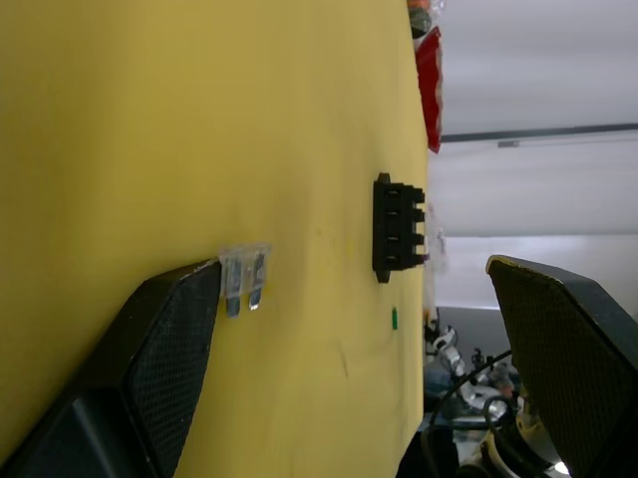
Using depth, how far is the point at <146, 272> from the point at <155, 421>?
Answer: It's about 1.1 inches.
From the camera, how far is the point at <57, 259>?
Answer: 2.4 inches.
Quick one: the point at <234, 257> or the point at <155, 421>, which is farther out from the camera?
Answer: The point at <234, 257>, by depth.
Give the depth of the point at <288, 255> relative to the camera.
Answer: It's roughly 5.6 inches from the lens.
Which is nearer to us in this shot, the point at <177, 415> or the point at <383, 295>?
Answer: The point at <177, 415>, I think.
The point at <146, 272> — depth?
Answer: Maybe 3.0 inches.
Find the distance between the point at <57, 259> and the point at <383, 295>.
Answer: That's roughly 11.7 inches.
